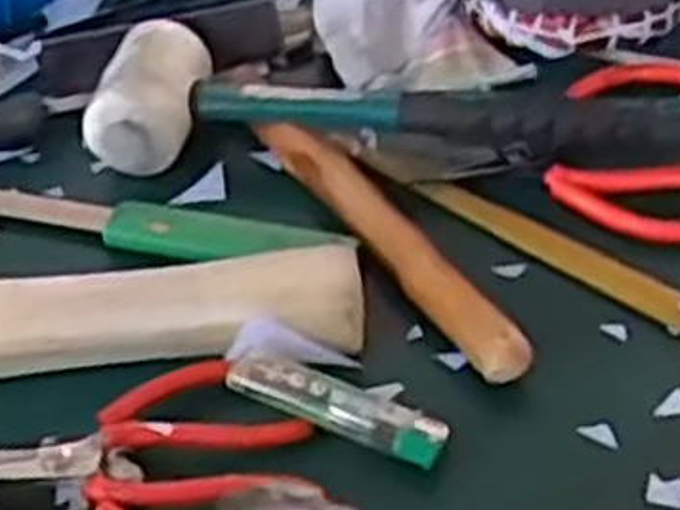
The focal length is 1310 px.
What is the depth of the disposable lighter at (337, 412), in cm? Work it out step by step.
Opposite edges: (230, 363), (443, 450)
Actual size ≈ 8.8 cm
Apparent size = √((443 − 230)² + (450 − 363)²) = 230 px
Distance = focal length × actual size ÷ apparent size = 1310 × 8.8 ÷ 230 = 50.1 cm
